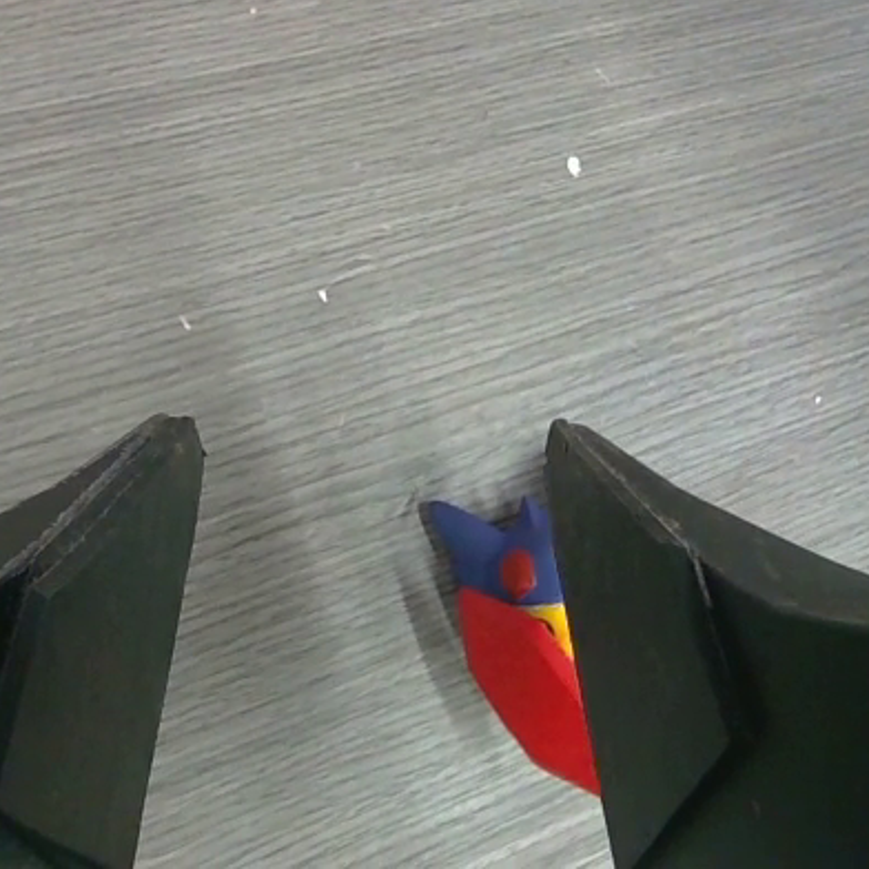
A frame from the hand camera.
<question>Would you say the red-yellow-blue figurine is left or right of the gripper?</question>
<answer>right</answer>
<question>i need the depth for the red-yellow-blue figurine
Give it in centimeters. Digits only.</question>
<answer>19.7</answer>
